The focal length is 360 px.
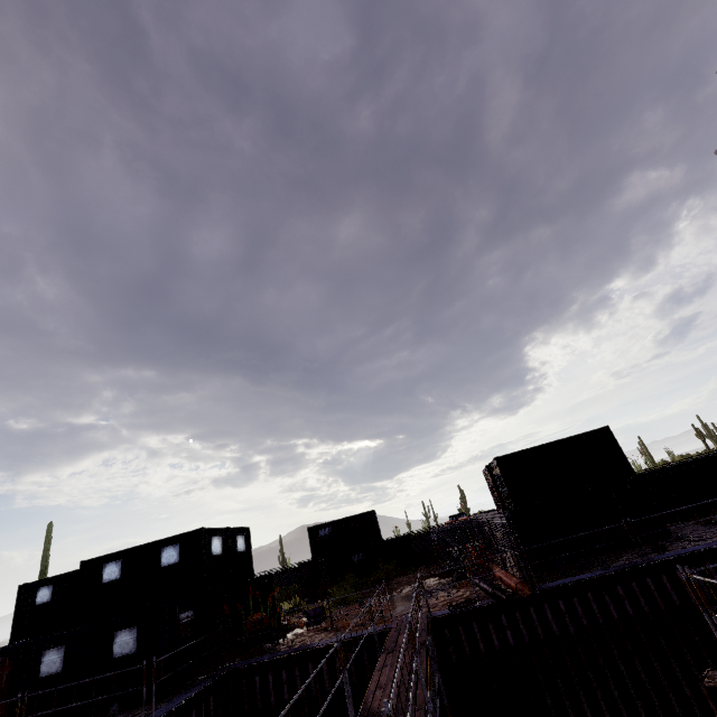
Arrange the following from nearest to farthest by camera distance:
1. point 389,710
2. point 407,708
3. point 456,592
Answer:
1. point 389,710
2. point 407,708
3. point 456,592

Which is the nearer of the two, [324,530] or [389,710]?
[389,710]

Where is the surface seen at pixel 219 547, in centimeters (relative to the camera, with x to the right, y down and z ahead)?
(-674, 912, 1733)

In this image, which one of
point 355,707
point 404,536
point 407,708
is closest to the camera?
point 407,708

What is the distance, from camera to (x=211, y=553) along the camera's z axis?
16.6 meters

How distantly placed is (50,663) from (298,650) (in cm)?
885

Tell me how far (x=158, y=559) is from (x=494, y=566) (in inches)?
610

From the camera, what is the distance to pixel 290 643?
14617 mm

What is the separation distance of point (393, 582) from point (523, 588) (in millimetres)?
14940

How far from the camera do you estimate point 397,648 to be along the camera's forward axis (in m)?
10.4

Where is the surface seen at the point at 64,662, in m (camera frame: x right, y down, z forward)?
(-10.52, 10.88, 12.83)

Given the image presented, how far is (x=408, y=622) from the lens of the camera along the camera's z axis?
23.5 ft

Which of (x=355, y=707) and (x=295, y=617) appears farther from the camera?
(x=295, y=617)

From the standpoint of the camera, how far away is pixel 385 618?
47.9 ft

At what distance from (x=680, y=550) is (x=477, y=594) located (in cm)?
743

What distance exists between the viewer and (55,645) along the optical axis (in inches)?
516

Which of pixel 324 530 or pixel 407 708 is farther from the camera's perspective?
pixel 324 530

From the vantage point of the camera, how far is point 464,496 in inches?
3103

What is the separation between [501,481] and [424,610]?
823cm

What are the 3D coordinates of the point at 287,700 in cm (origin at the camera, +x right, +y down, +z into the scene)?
(-247, 1190, 1246)

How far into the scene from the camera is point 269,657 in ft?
44.2

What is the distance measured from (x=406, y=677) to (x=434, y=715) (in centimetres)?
177

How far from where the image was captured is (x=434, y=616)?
1298 centimetres
